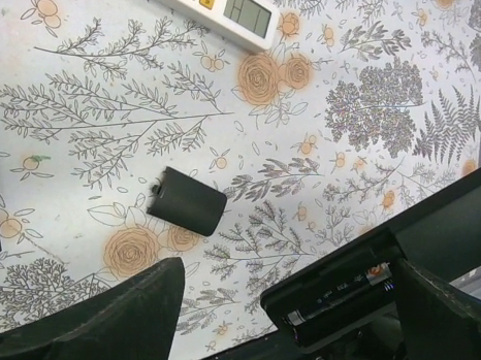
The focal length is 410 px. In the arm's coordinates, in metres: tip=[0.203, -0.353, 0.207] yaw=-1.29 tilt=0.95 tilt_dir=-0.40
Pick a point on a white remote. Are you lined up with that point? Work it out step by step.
White remote: pixel (214, 0)
Spot straight below the gripper: (288, 270)
Offset right in the picture ≈ 0.063 m, after correcting for the viewing angle (in raw pixels, the point is left of the landing spot)
Offset up in the picture ≈ 0.144 m
Picture right, in the arm's axes = (cos(yaw), sin(yaw)) = (cos(-1.29), sin(-1.29)) = (0.277, -0.961)
Picture up, in the arm's axes = (-sin(yaw), cos(yaw)) = (0.961, 0.277)
Move = offset right * picture right + offset up * picture up = 0.063 * (0.277, -0.961) + 0.144 * (0.961, 0.277) = (0.156, -0.021) m
Goal = tip + move = (0.203, -0.353) + (0.156, -0.021) = (0.359, -0.374) m
Distance to move = sqrt(0.156^2 + (-0.021)^2) = 0.157 m
Lined up (within 0.02 m)? 0.157 >= 0.02, so no
